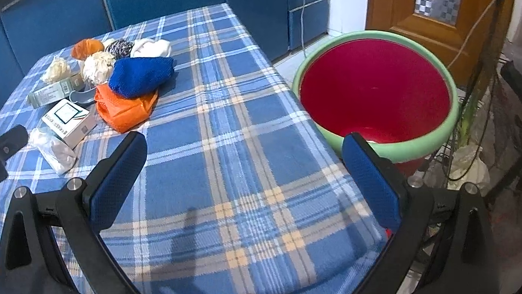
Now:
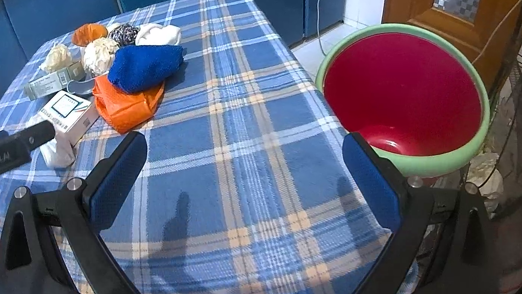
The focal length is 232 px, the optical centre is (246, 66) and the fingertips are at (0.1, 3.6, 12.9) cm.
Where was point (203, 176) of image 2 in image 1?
[193, 163]
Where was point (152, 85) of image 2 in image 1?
[148, 91]
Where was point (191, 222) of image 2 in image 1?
[183, 200]
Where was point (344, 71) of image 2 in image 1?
[320, 76]
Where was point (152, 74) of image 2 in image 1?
[148, 81]
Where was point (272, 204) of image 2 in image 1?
[251, 182]
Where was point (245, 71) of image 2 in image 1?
[228, 78]
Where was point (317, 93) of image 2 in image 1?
[290, 93]
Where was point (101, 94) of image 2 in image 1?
[103, 100]
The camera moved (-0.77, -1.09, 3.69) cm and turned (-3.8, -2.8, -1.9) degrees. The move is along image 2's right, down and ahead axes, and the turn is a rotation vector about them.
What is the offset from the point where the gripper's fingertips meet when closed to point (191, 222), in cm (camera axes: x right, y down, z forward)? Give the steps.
Same point in image 1: (183, 200)
Lens distortion: too large to triangulate
Depth ≈ 12.4 cm
Right of the camera ≈ -3.6 cm
Down from the camera ≈ 10.2 cm
From the fingertips = (right, down, depth) - fingertips = (-3.6, 10.2, 12.4) - (0.1, 3.6, 12.9) = (-3.7, 6.6, -0.5) cm
If I closed now, would that point be between the fingertips? no
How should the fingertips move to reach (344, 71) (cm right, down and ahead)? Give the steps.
Same point in image 1: (320, 76)
Lens distortion: too large to triangulate
Depth ≈ 33.5 cm
Right of the camera ≈ 15.1 cm
Down from the camera ≈ 0.8 cm
From the fingertips = (right, down, depth) - fingertips = (15.1, 0.8, 33.5) - (0.1, 3.6, 12.9) = (15.0, -2.8, 20.6) cm
If I closed now, would that point be between the fingertips? no
